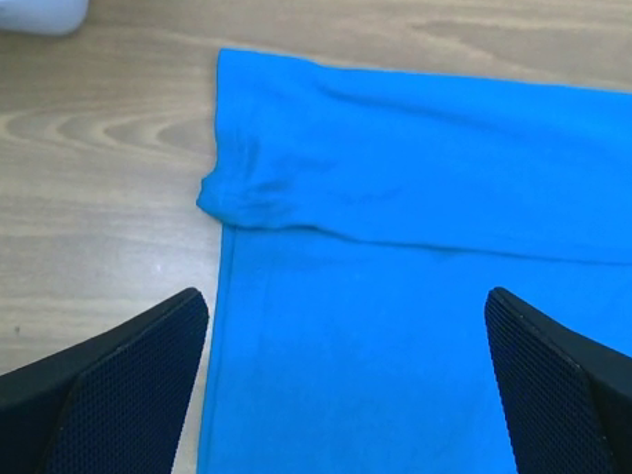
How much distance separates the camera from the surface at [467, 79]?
0.310 m
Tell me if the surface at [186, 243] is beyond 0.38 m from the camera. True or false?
false
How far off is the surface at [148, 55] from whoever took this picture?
0.306 m
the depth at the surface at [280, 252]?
0.294 m
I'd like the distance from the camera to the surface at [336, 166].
0.299 m
